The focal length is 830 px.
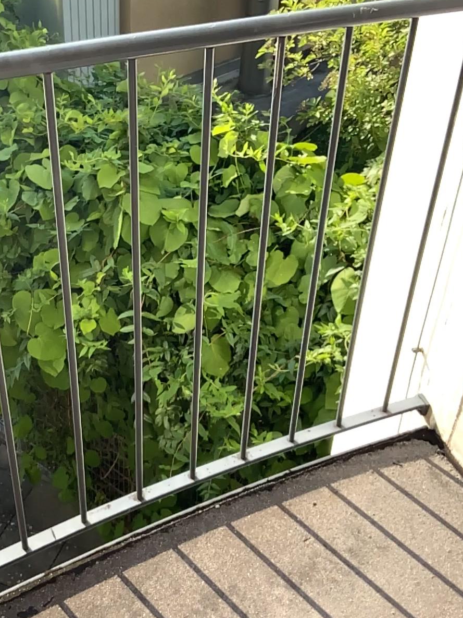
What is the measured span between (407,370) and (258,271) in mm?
457

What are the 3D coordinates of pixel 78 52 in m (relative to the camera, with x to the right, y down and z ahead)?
(-0.21, -0.35, 1.14)

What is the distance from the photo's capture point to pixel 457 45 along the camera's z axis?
1.77m

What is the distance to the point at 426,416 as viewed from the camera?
6.76ft

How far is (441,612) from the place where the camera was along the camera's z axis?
64.8 inches

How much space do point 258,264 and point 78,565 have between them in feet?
2.79

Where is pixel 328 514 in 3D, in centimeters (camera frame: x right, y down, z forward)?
(21, 44, 181)

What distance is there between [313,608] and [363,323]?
3.06ft

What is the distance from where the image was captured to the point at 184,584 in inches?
64.7

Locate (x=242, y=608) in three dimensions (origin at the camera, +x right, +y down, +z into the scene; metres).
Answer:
(0.02, 0.58, 1.62)

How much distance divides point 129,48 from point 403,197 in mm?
1098

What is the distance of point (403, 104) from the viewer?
208 centimetres

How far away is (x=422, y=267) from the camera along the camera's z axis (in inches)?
79.7

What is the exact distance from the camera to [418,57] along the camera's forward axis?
199 cm

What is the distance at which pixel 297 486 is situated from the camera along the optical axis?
6.11 ft

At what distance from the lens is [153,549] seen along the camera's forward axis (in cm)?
170
